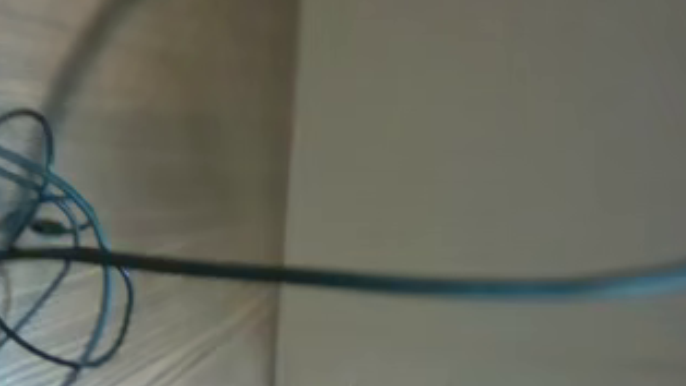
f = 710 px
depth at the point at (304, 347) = 96.4 centimeters
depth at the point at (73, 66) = 45.8 centimeters
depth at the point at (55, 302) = 45.6 centimeters
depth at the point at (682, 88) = 84.0 centimeters
